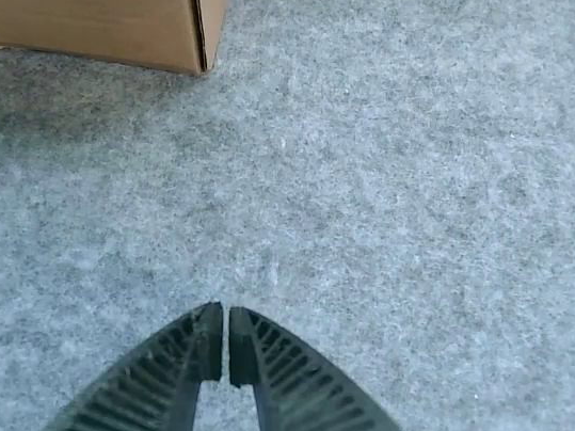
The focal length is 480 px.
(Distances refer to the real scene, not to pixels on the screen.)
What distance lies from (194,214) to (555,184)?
13.5cm

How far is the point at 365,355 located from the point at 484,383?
0.131ft

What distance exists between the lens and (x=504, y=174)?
18.6 centimetres

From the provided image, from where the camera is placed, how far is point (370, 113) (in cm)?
19.1

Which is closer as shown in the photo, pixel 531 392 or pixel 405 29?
pixel 531 392

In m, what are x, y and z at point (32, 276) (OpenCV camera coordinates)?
(-0.084, 0.020, 0.157)

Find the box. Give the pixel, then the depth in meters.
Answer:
(97, 16), 0.161 meters

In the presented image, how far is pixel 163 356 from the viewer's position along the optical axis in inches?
4.16

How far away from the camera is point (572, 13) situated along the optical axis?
0.214 m

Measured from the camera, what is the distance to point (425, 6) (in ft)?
0.689

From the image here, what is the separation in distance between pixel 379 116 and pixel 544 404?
115 millimetres

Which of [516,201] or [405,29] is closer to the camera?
[516,201]

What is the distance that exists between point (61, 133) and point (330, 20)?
11.6 cm

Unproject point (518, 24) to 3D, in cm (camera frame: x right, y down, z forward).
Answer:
(9.8, -8.1, 21.0)

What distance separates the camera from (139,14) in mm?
159

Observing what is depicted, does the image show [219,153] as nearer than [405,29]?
Yes

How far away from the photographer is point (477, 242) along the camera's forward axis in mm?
175

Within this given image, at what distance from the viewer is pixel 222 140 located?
181 millimetres
